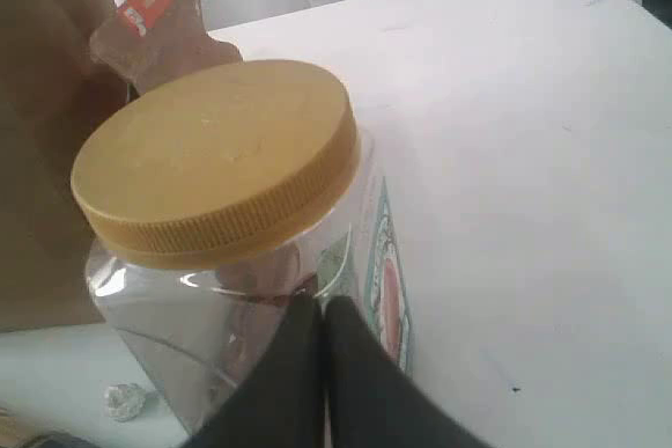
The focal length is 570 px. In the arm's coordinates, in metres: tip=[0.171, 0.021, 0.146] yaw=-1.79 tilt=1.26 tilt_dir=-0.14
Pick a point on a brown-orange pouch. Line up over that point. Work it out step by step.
Brown-orange pouch: at (156, 22)
Spot straight below the gripper: below the picture
Error right in the picture ≈ -0.073 m
Error up in the picture ≈ 0.185 m
Picture right, in the arm's axes = (cos(yaw), sin(yaw)) = (cos(-1.79), sin(-1.79)) = (-0.217, -0.976)
Picture up, in the arm's axes = (-sin(yaw), cos(yaw)) = (0.976, -0.217)
Move = error right × picture right + error up × picture up = -0.073 × (-0.217, -0.976) + 0.185 × (0.976, -0.217) = (0.196, 0.031) m
Target = tip + move = (0.171, 0.021) + (0.196, 0.031) = (0.367, 0.052) m
Distance to move = √(0.196² + 0.031²) = 0.198 m
Lined up before the move (within 0.02 m)? 0.198 ≥ 0.02, so no
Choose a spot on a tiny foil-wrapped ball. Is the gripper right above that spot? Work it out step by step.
Tiny foil-wrapped ball: at (123, 402)
Spot straight below the gripper: below the picture
Error right in the picture ≈ -0.138 m
Error up in the picture ≈ 0.098 m
Picture right, in the arm's axes = (cos(yaw), sin(yaw)) = (cos(-1.79), sin(-1.79)) = (-0.217, -0.976)
Picture up, in the arm's axes = (-sin(yaw), cos(yaw)) = (0.976, -0.217)
Move = error right × picture right + error up × picture up = -0.138 × (-0.217, -0.976) + 0.098 × (0.976, -0.217) = (0.126, 0.113) m
Target = tip + move = (0.171, 0.021) + (0.126, 0.113) = (0.297, 0.134) m
Distance to move = √(0.126² + 0.113²) = 0.169 m
Lined up (within 0.02 m)? 0.169 ≥ 0.02, so no
